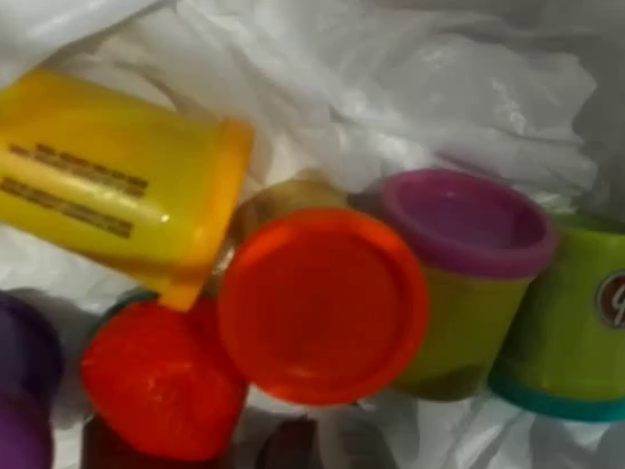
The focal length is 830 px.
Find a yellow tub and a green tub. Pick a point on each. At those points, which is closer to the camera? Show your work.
Yellow tub: pixel (94, 179), depth ≈ 18.1 cm
Green tub: pixel (575, 313), depth ≈ 23.4 cm
Comparison: 18.1 < 23.4
Closer to the camera: yellow tub
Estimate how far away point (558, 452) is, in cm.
27.7
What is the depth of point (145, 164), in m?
0.182
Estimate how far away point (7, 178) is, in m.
0.179
